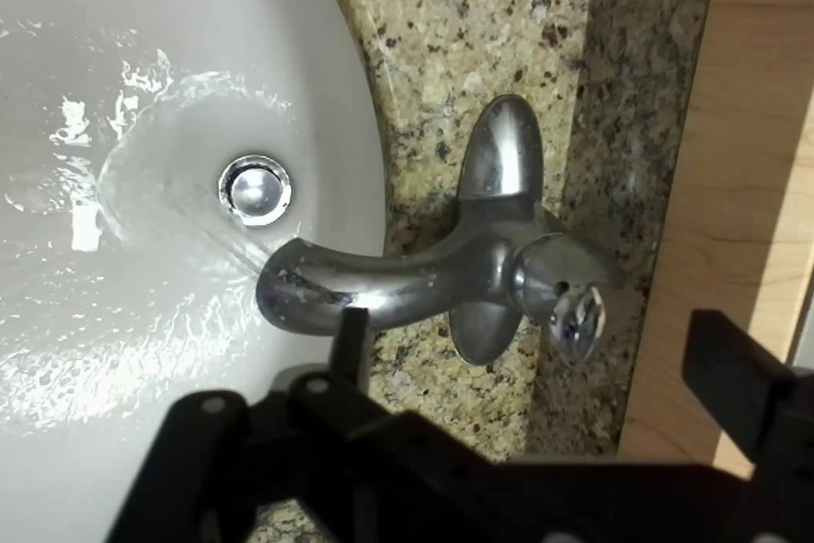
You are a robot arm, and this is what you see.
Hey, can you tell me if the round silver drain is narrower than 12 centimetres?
yes
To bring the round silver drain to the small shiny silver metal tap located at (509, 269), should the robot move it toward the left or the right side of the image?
right
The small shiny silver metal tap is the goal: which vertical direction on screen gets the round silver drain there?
down
